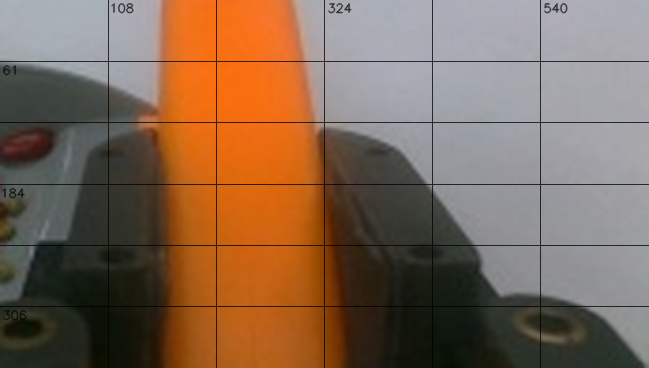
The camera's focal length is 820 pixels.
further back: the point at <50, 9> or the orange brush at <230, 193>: The point at <50, 9>.
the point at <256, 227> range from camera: 0.10 m.
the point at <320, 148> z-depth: 0.12 m.
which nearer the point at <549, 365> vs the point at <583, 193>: The point at <549, 365>.
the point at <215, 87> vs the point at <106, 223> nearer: The point at <106, 223>.
